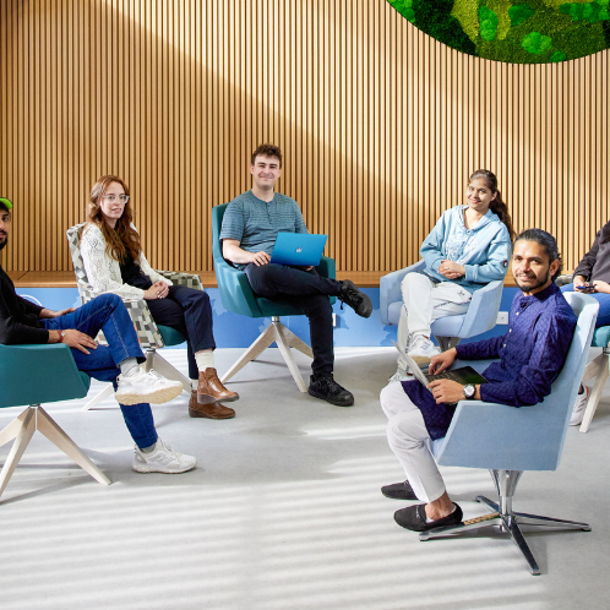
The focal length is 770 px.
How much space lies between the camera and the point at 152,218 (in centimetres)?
647

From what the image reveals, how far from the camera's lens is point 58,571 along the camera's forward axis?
8.24ft

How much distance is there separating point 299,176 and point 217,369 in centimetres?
207

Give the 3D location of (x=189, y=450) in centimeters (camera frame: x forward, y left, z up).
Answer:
(370, 55, -70)

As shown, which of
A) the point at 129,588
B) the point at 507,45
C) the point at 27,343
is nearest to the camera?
the point at 129,588

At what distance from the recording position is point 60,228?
21.1ft

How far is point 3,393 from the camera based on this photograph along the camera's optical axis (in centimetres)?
303

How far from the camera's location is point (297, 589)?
2.41 m

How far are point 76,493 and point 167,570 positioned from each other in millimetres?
806

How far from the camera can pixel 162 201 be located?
6.46 meters

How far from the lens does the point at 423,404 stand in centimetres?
269

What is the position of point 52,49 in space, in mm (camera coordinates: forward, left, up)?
(6278, 2087, 2107)

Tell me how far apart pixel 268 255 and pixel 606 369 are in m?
2.07

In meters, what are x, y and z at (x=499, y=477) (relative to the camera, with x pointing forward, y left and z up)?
(2.75, -0.69, -0.61)

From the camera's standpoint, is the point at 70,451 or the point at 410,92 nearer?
the point at 70,451

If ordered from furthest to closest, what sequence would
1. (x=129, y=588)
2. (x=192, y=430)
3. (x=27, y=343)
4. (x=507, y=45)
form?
(x=507, y=45), (x=192, y=430), (x=27, y=343), (x=129, y=588)

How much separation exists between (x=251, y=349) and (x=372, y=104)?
2667mm

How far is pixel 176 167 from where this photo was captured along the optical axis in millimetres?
6432

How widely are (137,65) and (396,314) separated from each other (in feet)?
10.4

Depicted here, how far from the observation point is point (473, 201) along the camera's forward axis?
4.77 meters

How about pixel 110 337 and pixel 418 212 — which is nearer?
pixel 110 337

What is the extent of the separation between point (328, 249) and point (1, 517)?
162 inches

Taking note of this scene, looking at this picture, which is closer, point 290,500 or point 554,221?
point 290,500
